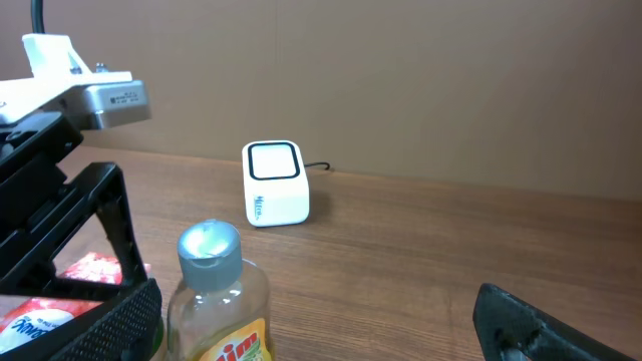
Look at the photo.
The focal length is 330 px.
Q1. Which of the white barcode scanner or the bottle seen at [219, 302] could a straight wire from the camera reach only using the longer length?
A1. the white barcode scanner

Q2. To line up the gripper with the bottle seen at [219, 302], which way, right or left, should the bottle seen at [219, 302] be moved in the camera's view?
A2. right

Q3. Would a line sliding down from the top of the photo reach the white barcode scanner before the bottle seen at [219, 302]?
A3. yes

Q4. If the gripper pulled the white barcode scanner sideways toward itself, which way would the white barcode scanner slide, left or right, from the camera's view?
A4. right

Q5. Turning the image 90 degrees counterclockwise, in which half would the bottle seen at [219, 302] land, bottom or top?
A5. bottom

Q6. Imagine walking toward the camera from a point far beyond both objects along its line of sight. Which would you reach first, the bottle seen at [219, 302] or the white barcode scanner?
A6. the white barcode scanner

